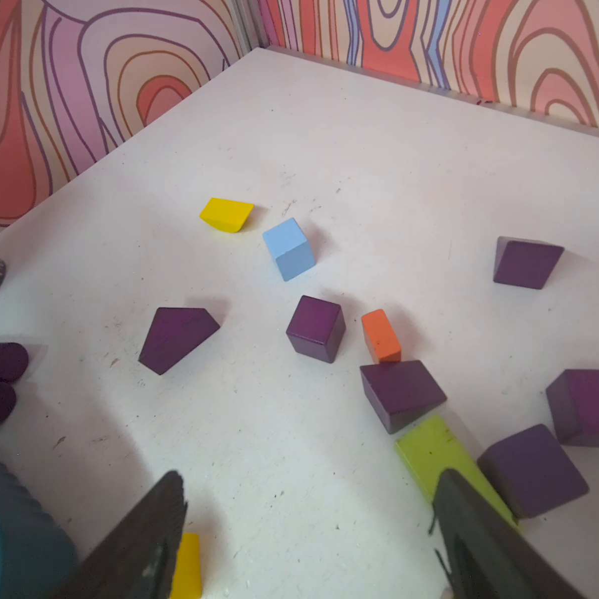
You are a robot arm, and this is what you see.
From where the picture was taken, the wedge at pixel (x=176, y=337) is about 25.4 cm away.
With respect to the fingers, the wedge at pixel (x=176, y=337) is located on the left.
The horizontal offset in the image from the tool tip to the cube at pixel (x=317, y=328) is 0.4 cm to the right.
